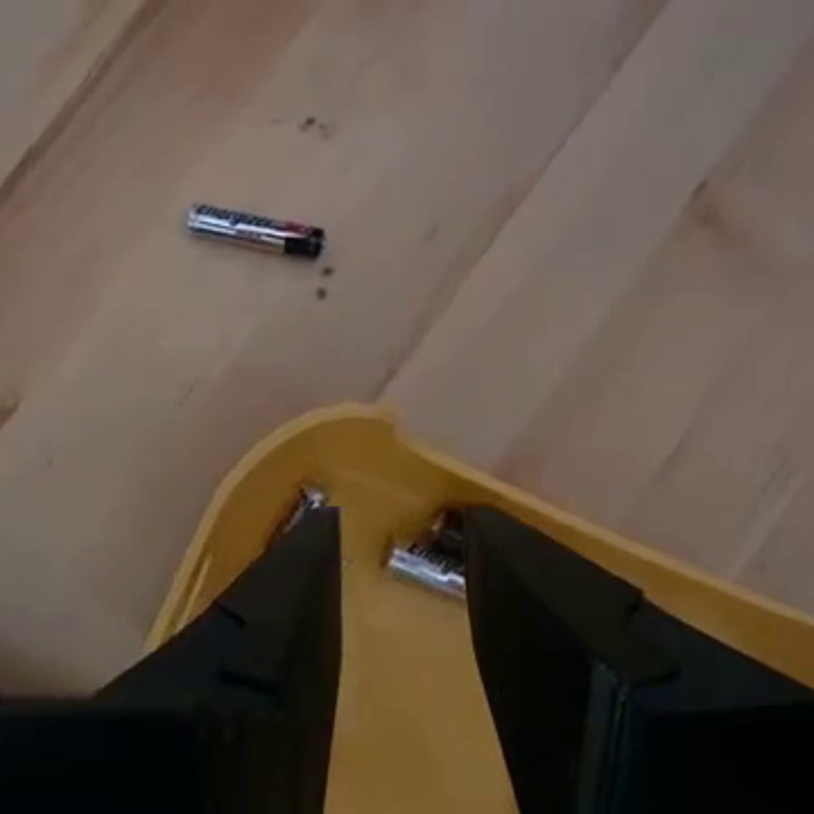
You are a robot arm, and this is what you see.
Horizontal centring check: should the dark battery move left or right, with the camera held still?
(1) left
(2) right
=> 2
Sideways direction to move the gripper away from the yellow tray at (414, 747)?
(1) left
(2) right
=> 1
From what you can see on screen, is the dark battery up or down from the yellow tray at (414, 747)?
(1) up
(2) down
=> 1
